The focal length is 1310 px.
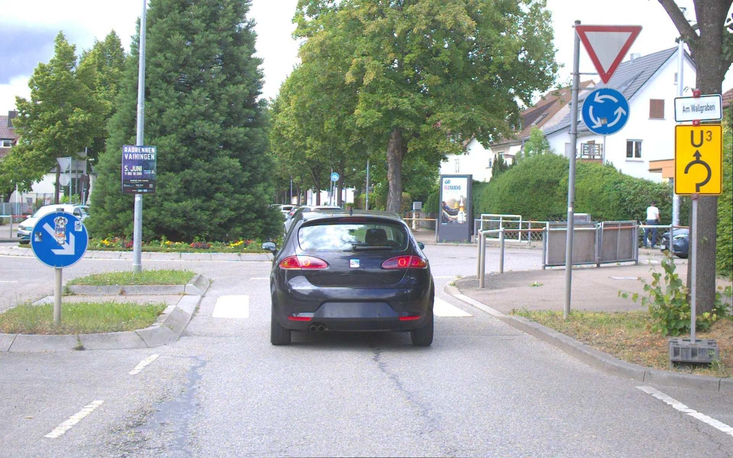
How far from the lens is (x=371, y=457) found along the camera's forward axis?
25.9 ft

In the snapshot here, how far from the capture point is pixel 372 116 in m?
56.6

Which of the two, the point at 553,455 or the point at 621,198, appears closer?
the point at 553,455

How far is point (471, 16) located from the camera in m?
55.5

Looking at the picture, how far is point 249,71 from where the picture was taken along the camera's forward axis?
124 ft

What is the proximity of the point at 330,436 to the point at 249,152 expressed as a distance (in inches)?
1148

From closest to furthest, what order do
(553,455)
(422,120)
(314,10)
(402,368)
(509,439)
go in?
(553,455) < (509,439) < (402,368) < (422,120) < (314,10)

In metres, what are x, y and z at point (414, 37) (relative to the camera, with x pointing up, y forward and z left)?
(8.19, 57.70, -2.22)

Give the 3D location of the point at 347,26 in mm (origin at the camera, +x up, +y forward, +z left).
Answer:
(8758, 58187, 752)

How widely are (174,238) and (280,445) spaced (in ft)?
89.7

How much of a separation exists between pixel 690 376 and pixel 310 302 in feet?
12.5

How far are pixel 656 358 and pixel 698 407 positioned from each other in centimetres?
216

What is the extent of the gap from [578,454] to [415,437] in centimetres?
111

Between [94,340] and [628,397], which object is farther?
[94,340]

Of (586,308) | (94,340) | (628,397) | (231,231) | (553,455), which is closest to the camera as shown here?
(553,455)

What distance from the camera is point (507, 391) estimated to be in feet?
35.3

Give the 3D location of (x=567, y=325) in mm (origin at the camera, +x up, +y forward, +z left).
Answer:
(-1169, 15220, -2370)

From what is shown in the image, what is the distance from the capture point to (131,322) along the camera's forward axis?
47.0 feet

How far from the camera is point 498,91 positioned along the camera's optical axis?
61.3m

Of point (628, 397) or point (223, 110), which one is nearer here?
point (628, 397)

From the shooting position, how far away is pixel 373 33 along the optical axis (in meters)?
58.3

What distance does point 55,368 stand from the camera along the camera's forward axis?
11692 millimetres

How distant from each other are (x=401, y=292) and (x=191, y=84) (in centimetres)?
2523
